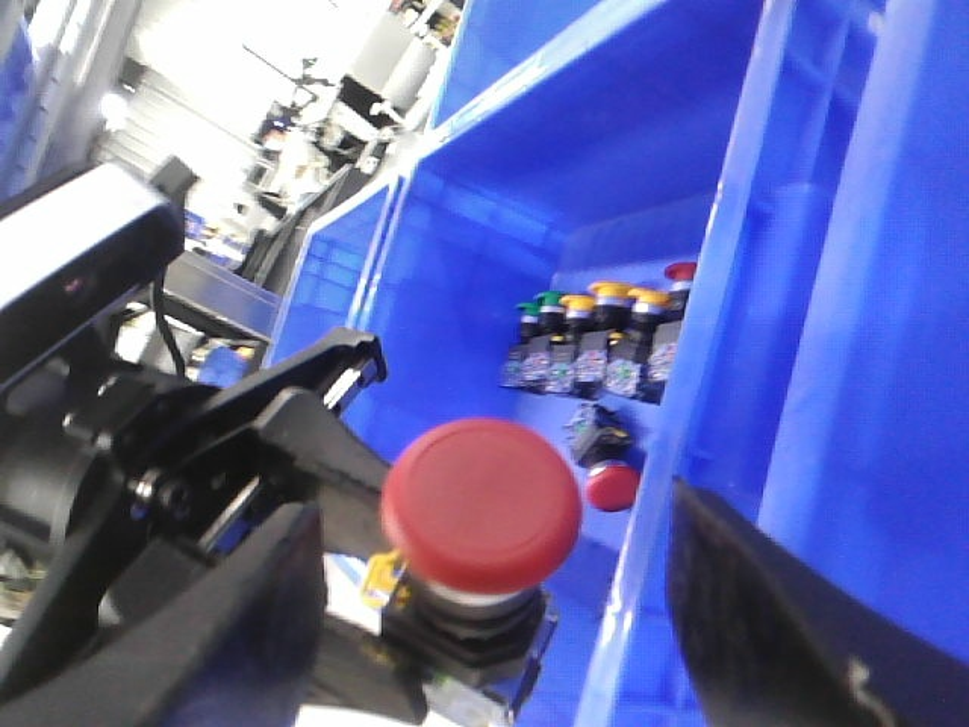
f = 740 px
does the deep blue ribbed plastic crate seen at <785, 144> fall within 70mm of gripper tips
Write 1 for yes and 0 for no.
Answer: 0
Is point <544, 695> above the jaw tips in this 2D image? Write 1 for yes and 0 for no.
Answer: 0
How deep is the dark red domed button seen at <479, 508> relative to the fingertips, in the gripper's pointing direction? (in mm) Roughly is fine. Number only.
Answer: 21
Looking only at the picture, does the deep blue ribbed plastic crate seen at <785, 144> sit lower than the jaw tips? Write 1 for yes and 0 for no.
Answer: 0
